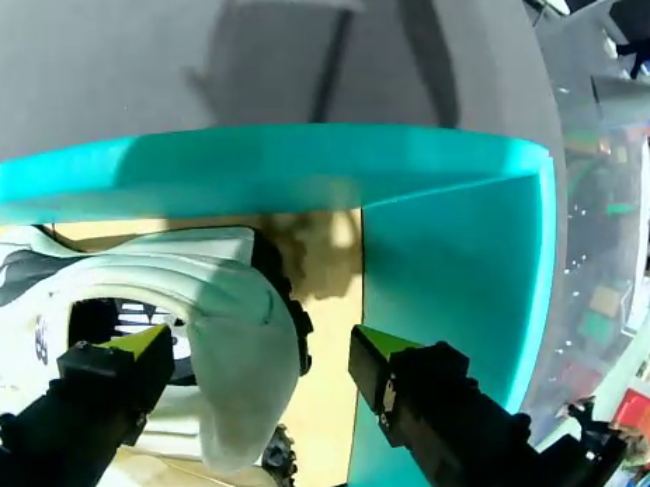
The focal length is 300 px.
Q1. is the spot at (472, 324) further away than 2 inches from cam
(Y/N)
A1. Y.

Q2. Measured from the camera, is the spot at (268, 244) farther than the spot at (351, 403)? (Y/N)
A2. N.

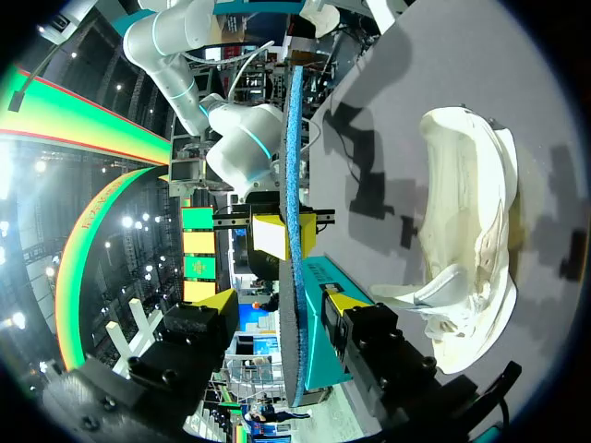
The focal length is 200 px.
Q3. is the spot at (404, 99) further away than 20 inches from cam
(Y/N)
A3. N.

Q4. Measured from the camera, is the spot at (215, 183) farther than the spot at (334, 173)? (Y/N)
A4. Y.

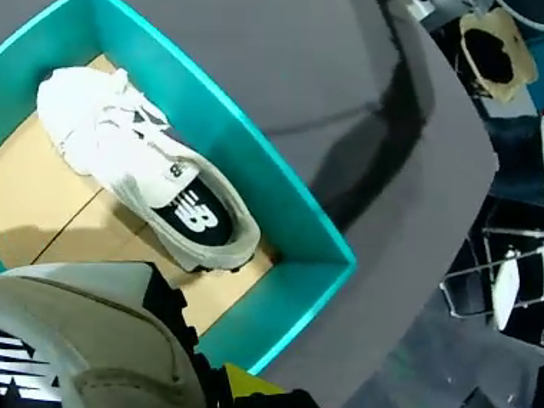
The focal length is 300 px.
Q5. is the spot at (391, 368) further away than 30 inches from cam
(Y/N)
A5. Y.

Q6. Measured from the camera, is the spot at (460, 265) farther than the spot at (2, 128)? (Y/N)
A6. Y.

